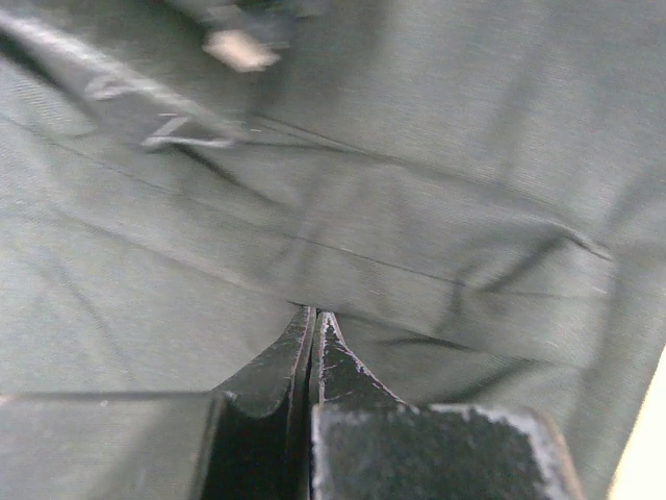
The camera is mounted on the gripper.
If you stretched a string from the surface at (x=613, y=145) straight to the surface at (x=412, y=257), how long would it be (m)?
0.086 m
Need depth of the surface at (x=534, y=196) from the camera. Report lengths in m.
0.157 m
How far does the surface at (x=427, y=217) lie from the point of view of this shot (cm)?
16.1 cm
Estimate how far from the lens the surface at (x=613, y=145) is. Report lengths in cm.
15.1 cm
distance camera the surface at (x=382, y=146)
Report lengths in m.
0.165 m
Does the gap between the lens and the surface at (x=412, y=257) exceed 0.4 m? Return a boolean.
False
